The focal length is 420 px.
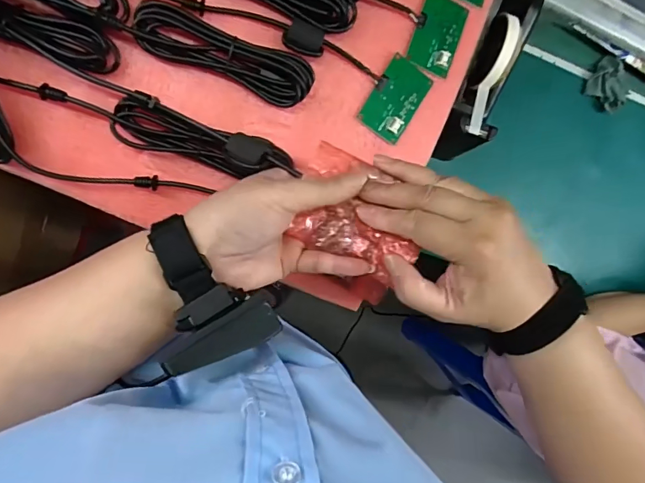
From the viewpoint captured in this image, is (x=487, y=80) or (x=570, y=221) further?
(x=570, y=221)

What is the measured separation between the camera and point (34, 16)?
34.2 cm

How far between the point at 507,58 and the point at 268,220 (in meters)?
0.354

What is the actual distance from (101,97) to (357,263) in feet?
0.852

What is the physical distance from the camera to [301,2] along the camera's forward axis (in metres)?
0.352

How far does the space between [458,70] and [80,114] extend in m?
0.336

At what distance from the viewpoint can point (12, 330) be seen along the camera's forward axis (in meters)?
0.232

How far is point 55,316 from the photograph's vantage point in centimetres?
23.6

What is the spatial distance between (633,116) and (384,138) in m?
0.431

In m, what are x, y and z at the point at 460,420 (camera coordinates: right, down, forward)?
(0.444, 0.579, 1.363)

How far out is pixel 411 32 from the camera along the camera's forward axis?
0.385 m

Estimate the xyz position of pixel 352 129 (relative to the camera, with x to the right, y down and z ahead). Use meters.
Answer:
(0.028, -0.102, 0.387)

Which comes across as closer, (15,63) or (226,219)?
(226,219)

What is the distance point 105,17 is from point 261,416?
1.027 feet

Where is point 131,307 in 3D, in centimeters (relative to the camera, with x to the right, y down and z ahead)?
(-11.4, 3.9, 25.5)

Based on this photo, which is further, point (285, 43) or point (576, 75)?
point (576, 75)

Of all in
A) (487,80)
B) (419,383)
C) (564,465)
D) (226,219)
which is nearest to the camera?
(226,219)

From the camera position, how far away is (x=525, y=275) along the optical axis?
0.902 feet

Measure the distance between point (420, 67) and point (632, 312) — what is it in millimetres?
485

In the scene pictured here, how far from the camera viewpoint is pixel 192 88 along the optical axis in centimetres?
36.0

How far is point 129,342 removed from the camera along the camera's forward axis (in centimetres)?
25.8

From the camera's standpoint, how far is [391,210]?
28.2 centimetres

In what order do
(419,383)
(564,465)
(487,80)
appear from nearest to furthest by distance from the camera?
(564,465) < (487,80) < (419,383)
